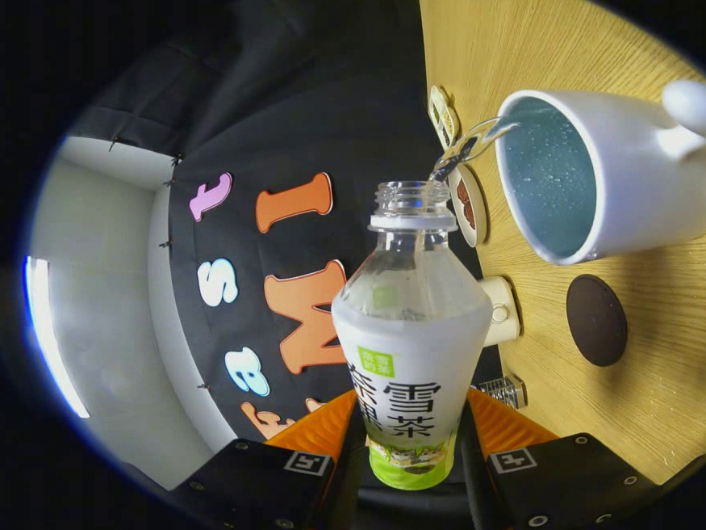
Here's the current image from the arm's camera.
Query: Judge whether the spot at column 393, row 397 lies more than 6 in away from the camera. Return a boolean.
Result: False
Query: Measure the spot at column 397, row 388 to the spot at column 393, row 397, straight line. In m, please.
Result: 0.007
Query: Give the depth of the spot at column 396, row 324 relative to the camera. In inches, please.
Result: 2.9
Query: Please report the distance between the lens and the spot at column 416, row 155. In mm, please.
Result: 653
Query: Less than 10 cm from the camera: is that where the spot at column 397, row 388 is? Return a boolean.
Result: True
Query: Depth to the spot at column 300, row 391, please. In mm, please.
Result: 751
